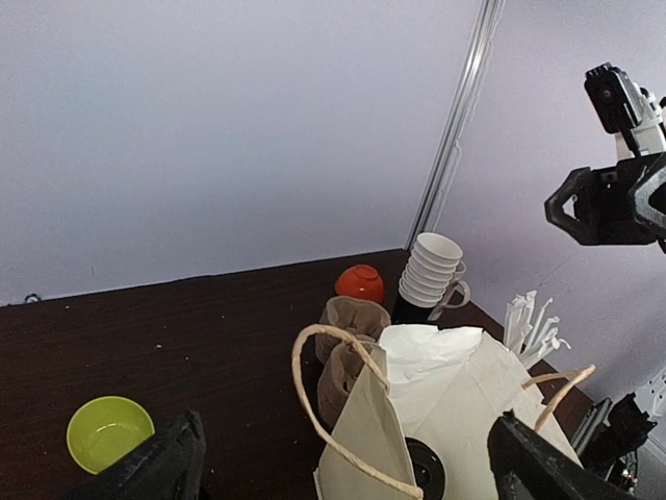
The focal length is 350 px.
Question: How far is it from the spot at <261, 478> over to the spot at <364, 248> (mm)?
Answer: My estimate is 704 millimeters.

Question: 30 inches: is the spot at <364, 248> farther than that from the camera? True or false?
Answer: true

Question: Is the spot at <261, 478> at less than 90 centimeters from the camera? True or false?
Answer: true

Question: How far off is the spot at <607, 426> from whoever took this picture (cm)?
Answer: Looks like 53.5 centimeters.

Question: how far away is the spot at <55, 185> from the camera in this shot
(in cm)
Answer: Close to 44.8 centimeters.

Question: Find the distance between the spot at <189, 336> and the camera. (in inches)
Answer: That's 21.8 inches.

